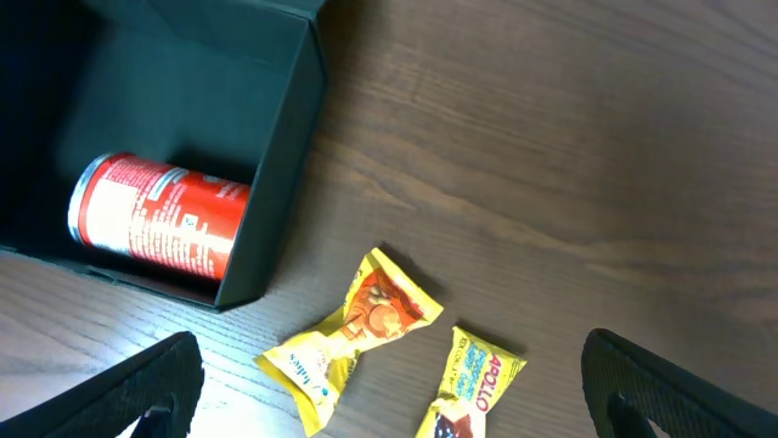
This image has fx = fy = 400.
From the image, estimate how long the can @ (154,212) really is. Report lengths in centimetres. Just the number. 10.1
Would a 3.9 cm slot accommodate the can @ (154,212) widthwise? No
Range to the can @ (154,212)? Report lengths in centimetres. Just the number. 23.0
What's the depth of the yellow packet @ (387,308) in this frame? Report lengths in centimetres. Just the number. 26.3
